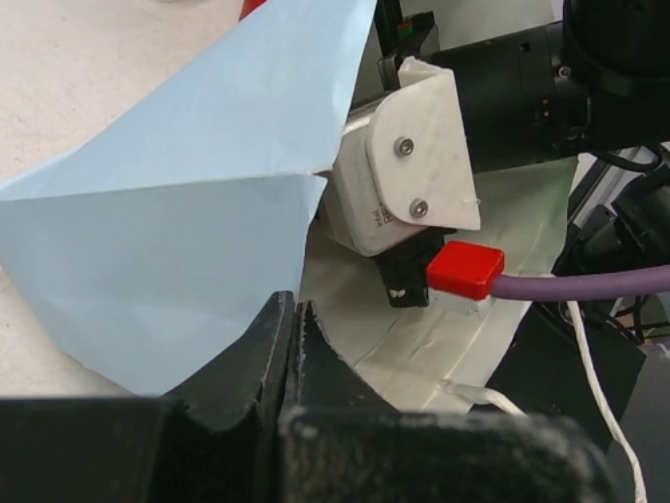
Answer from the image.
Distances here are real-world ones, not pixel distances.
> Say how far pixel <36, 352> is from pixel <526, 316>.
16 in
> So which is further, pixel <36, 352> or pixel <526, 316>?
Pixel <526, 316>
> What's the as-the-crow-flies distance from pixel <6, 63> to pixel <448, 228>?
17 in
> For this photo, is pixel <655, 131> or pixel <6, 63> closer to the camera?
Pixel <655, 131>
